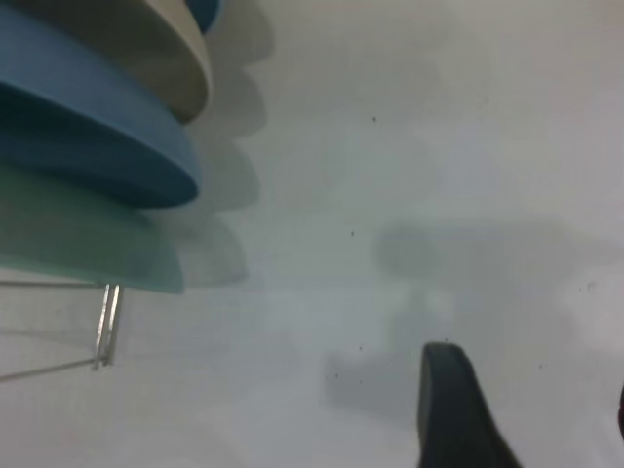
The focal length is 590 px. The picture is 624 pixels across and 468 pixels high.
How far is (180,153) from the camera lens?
0.640 feet

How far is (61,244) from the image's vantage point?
0.16m

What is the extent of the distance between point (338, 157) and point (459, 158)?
0.06m

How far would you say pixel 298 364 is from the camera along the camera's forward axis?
0.985ft

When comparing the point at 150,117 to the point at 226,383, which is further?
the point at 226,383

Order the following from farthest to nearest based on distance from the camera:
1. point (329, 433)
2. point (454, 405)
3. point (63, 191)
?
1. point (329, 433)
2. point (63, 191)
3. point (454, 405)

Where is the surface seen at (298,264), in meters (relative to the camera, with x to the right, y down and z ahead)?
(-0.004, 0.013, 0.305)

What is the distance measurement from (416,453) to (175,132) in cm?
19.8

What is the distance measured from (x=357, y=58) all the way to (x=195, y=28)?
0.417 ft

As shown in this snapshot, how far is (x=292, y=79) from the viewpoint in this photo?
31.5 centimetres

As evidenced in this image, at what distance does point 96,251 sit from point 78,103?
42mm

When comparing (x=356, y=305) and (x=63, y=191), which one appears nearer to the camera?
(x=63, y=191)

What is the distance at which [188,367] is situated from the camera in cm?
30.3

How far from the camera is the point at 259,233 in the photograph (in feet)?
1.01

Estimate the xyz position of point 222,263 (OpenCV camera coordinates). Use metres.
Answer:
(-0.044, 0.013, 0.307)

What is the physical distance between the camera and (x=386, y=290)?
30.2 centimetres

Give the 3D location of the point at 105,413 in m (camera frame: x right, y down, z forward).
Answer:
(-0.102, 0.089, 0.302)

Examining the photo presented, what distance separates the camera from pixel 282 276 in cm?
30.5

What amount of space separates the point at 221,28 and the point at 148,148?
16.4 cm

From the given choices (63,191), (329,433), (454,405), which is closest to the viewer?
(454,405)

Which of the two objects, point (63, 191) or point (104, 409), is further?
point (104, 409)

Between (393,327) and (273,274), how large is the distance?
67mm

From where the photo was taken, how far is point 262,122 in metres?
0.31
